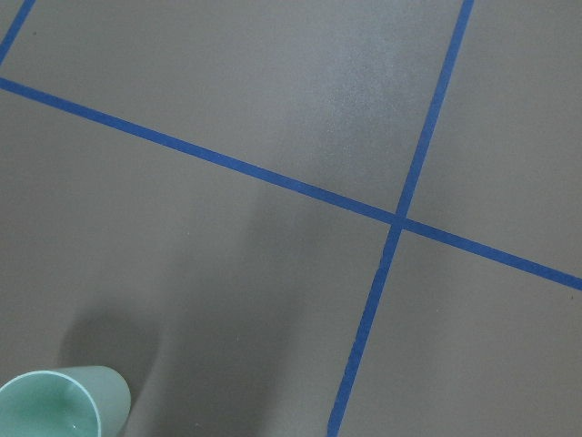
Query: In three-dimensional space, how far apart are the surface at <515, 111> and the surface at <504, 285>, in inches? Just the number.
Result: 6
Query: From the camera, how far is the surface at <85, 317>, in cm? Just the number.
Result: 35
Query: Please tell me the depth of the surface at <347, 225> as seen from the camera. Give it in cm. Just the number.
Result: 37
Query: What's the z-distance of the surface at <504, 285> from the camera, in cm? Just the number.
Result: 36
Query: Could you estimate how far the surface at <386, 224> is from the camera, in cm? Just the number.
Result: 37
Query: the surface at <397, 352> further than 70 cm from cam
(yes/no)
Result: no
